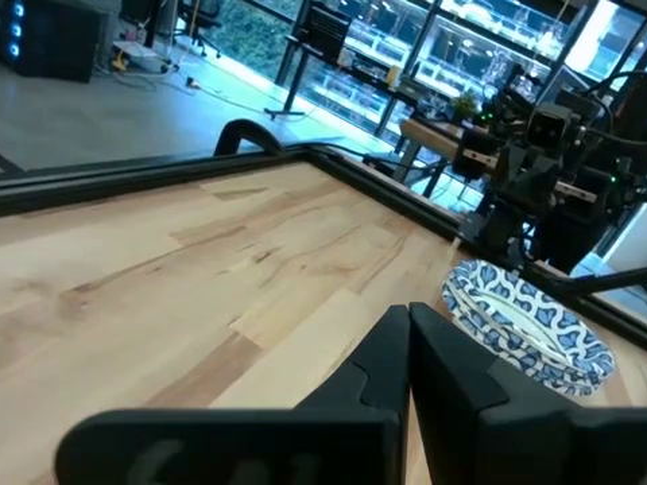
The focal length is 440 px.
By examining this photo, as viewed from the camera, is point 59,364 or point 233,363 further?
point 233,363

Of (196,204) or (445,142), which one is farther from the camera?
(445,142)

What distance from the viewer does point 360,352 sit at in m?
0.077

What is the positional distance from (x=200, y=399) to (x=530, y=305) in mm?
395

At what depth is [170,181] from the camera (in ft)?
1.674

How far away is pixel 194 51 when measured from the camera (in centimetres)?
495.6

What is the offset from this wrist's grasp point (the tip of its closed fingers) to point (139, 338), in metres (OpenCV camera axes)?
(-0.142, 0.044, 0.193)

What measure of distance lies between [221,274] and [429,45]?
4298 mm

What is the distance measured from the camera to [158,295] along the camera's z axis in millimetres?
344

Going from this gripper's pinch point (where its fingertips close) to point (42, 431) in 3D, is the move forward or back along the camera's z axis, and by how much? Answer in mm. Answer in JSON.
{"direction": "forward", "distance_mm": 119}

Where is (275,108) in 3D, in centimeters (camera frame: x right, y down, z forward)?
(-48.7, -139.4, 462.1)

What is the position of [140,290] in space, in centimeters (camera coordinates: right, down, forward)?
(-13.7, 3.6, 34.2)

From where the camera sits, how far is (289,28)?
4534 millimetres

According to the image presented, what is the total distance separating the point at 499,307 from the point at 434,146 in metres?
1.630

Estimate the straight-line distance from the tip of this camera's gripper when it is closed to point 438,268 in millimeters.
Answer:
517

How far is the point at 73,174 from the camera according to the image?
42.0 centimetres

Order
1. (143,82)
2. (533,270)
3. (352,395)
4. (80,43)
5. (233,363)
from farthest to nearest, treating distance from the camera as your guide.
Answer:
(143,82) > (80,43) > (533,270) > (233,363) > (352,395)

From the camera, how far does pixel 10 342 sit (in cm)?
26.3

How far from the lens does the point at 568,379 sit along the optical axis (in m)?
0.360

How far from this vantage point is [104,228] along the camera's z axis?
1.292 feet

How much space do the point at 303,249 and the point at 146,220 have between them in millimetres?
164

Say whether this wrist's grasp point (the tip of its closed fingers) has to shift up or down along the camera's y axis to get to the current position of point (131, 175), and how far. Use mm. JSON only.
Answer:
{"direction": "up", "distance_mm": 87}

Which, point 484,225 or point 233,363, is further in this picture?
point 484,225

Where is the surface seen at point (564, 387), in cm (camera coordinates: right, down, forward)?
(21.3, 12.9, 36.5)

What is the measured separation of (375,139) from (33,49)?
2.786 metres

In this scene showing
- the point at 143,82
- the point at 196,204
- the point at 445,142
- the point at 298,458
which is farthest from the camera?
the point at 143,82

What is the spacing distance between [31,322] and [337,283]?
26.4 cm
